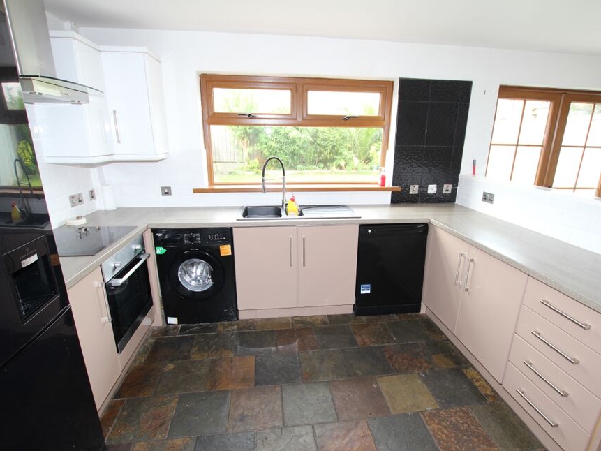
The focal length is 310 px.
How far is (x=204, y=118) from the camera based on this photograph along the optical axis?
107 inches

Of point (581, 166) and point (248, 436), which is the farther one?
point (581, 166)

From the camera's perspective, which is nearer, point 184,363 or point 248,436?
point 248,436

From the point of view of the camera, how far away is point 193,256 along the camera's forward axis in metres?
2.33

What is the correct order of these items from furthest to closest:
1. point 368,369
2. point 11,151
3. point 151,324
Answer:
point 151,324
point 368,369
point 11,151

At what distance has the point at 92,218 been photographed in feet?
7.89

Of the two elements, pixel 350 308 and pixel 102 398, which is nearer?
pixel 102 398

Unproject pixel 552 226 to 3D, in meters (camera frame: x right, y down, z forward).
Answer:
(1.66, 0.01, 2.00)

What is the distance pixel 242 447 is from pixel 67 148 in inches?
81.5

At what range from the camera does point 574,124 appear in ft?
10.2

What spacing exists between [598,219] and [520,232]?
420 millimetres

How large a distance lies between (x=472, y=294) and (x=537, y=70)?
2.33m

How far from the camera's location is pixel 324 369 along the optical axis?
6.64 ft

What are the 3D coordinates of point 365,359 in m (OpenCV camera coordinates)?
(0.45, 0.92, 2.11)

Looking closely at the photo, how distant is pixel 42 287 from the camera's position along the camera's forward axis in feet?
3.59

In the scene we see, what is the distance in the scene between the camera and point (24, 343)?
973mm

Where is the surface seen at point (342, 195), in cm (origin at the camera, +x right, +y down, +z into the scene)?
(40, -29, 291)

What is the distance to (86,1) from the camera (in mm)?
1924

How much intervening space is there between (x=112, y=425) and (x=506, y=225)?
280 centimetres

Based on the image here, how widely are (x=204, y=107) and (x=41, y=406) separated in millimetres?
2322

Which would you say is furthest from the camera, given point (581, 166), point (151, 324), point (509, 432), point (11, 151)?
point (581, 166)

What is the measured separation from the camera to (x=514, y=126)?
3009mm

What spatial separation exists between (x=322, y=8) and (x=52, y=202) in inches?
85.6
